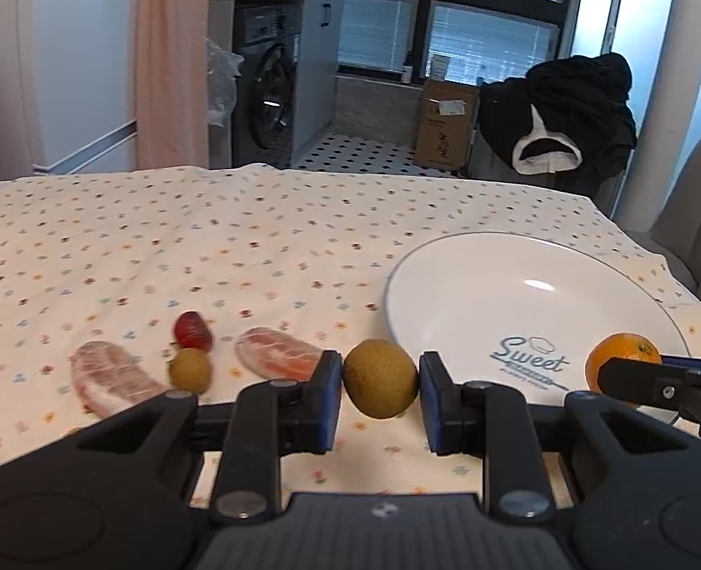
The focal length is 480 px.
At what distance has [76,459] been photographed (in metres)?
0.066

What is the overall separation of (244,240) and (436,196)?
218 millimetres

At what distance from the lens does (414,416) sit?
0.853 feet

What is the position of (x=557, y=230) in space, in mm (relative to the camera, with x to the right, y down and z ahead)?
(215, -55, 467)

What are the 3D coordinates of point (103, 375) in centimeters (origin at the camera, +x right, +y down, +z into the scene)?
(-13.5, 5.1, 23.6)

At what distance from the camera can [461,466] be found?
0.233 metres

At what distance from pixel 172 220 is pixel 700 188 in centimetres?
121.2

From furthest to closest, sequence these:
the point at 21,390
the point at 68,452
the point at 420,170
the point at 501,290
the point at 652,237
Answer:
1. the point at 420,170
2. the point at 652,237
3. the point at 501,290
4. the point at 21,390
5. the point at 68,452

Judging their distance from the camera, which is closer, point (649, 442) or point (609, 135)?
point (649, 442)

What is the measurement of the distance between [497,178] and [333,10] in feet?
5.407

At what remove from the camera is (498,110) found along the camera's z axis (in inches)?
44.53

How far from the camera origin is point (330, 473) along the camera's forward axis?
228 mm

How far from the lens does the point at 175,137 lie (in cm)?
117.4

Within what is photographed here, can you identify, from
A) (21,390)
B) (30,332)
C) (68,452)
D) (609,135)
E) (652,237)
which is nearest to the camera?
(68,452)

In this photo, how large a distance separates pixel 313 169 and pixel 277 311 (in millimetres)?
2121

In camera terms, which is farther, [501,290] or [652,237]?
[652,237]

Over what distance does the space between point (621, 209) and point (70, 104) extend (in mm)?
1451

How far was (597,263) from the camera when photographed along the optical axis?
1.127 ft

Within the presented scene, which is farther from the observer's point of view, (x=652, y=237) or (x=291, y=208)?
(x=652, y=237)

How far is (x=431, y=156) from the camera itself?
2.486 m

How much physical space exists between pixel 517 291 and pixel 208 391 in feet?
0.755

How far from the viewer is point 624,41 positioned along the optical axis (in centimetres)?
138.4

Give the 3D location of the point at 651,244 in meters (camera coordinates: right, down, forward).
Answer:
(0.809, -0.096, 1.117)
